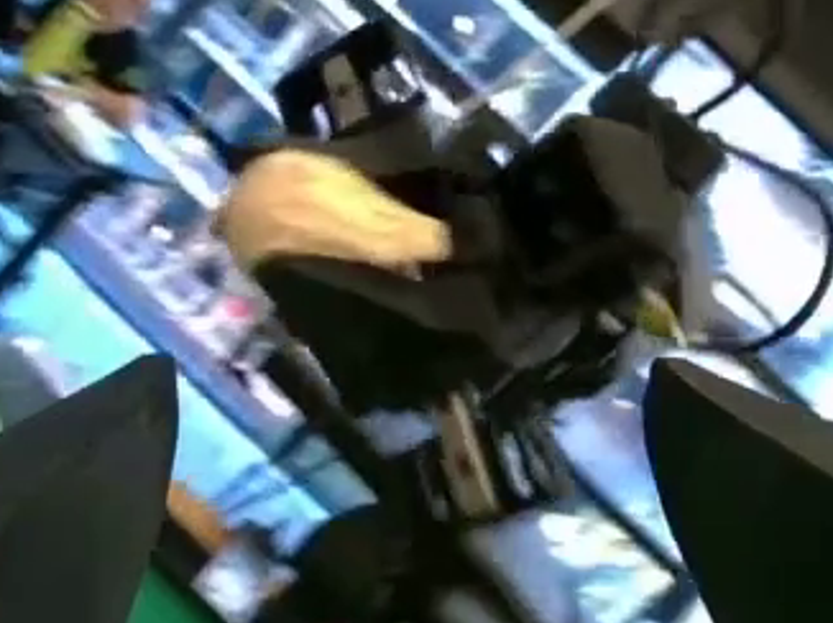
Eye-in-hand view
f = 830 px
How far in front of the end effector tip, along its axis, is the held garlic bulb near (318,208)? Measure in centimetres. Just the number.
10.5
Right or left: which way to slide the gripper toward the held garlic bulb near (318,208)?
left
